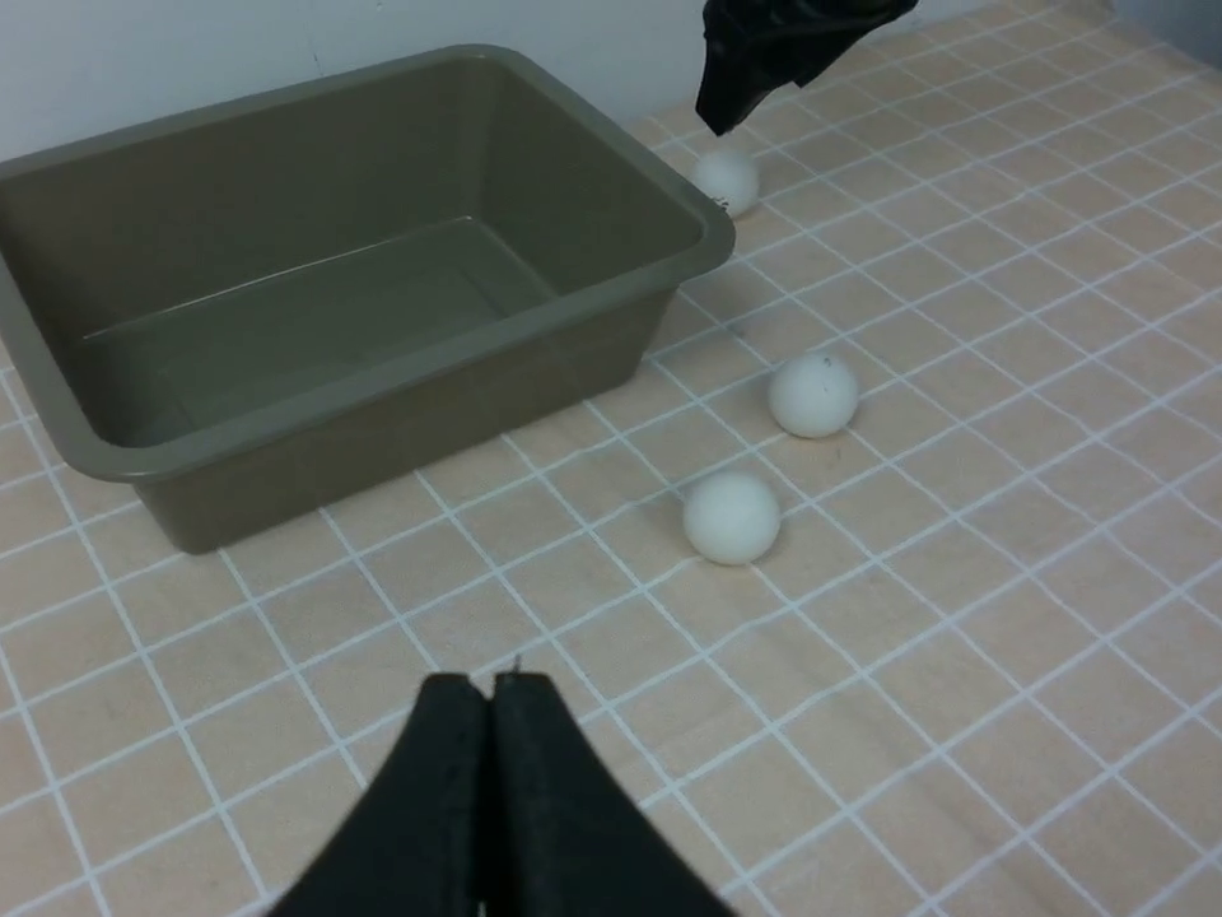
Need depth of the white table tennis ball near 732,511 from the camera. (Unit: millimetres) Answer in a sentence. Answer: The distance between the lens and the white table tennis ball near 732,511 is 481 millimetres.
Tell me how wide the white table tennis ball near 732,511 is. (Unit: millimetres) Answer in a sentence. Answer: Measured across, the white table tennis ball near 732,511 comes to 39 millimetres.
